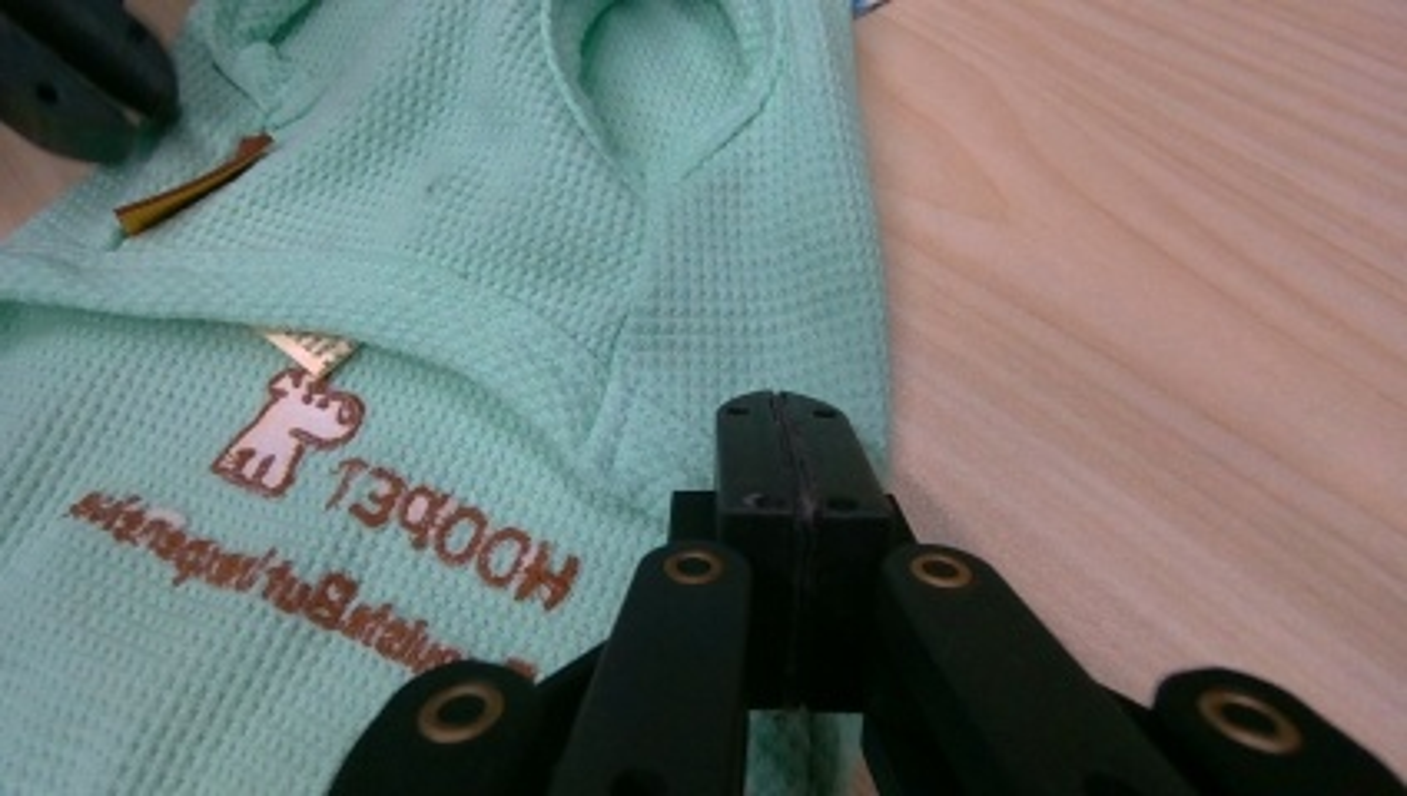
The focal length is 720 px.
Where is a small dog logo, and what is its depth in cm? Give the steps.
Location: (310, 416)
Opposite edges: (255, 488), (326, 388)
Span in the image = sqrt((326 - 255)**2 + (488 - 388)**2) = 123 px
Real span ~ 2.1 cm
Distance = focal length * real span / span in the image = 720 * 2.1 / 123 = 12.3 cm
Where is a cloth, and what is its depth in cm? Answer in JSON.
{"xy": [549, 207], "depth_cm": 13.4}
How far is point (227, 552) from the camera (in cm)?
12.1
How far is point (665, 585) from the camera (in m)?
0.065
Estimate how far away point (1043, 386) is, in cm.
12.1
